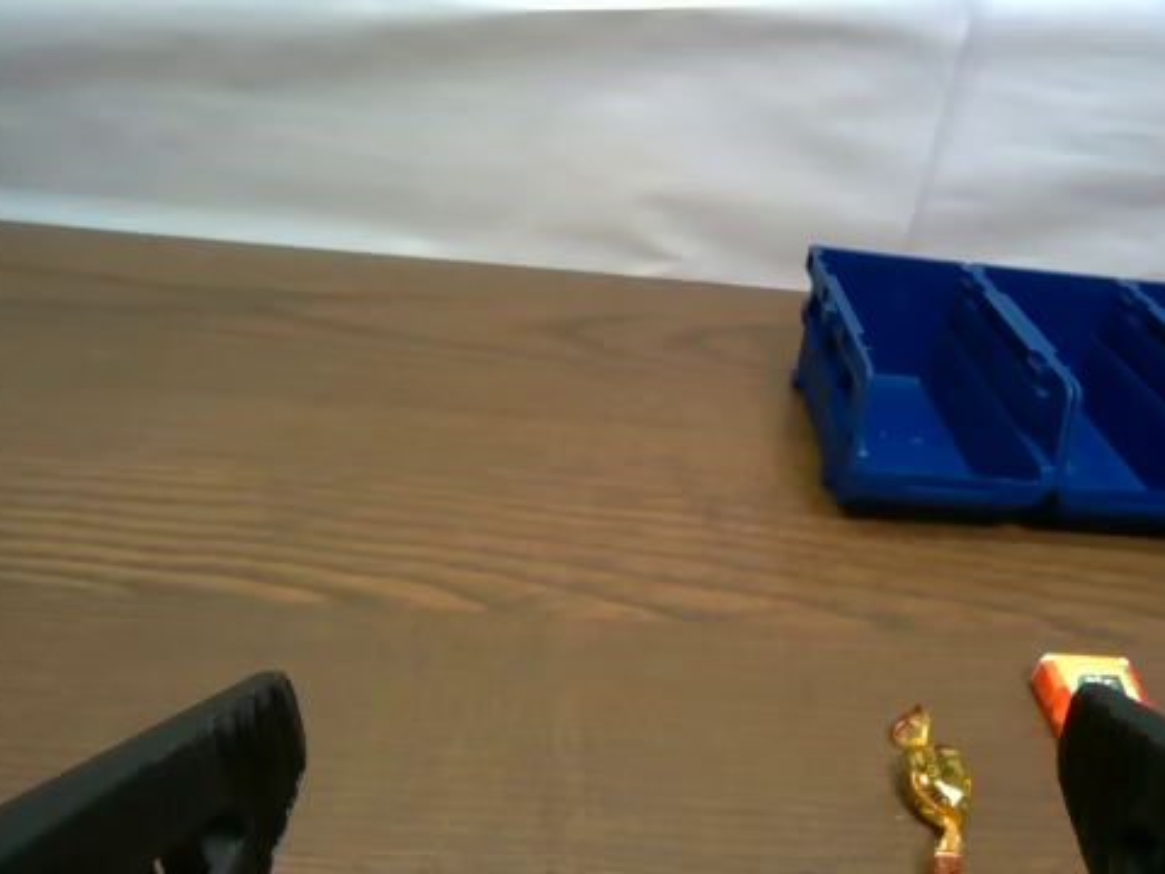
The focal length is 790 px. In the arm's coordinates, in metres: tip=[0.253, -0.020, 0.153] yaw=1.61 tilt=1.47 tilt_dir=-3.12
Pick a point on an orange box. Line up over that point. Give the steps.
Orange box: at (1061, 671)
Where the gripper would land: below the image
Error right in the image ≈ 0.164 m
Error up in the image ≈ 0.158 m
Image right, in the arm's axes = (cos(yaw), sin(yaw)) = (cos(1.61), sin(1.61)) = (-0.039, 0.999)
Image up, in the arm's axes = (-sin(yaw), cos(yaw)) = (-0.999, -0.039)
Move = error right × image right + error up × image up = 0.164 × (-0.039, 0.999) + 0.158 × (-0.999, -0.039) = (-0.164, 0.158) m
Target = tip + move = (0.253, -0.020) + (-0.164, 0.158) = (0.089, 0.138) m
Distance to move = √((-0.164)² + 0.158²) = 0.228 m
Lined up before the move (within 0.02 m)? 0.228 ≥ 0.02, so no
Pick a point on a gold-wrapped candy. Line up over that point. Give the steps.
Gold-wrapped candy: at (938, 785)
Where the gripper would land: below the image
Error right in the image ≈ 0.103 m
Error up in the image ≈ 0.102 m
Image right, in the arm's axes = (cos(yaw), sin(yaw)) = (cos(1.61), sin(1.61)) = (-0.039, 0.999)
Image up, in the arm's axes = (-sin(yaw), cos(yaw)) = (-0.999, -0.039)
Move = error right × image right + error up × image up = 0.103 × (-0.039, 0.999) + 0.102 × (-0.999, -0.039) = (-0.106, 0.099) m
Target = tip + move = (0.253, -0.020) + (-0.106, 0.099) = (0.147, 0.079) m
Distance to move = √((-0.106)² + 0.099²) = 0.145 m
Lined up before the move (within 0.02 m)? 0.145 ≥ 0.02, so no
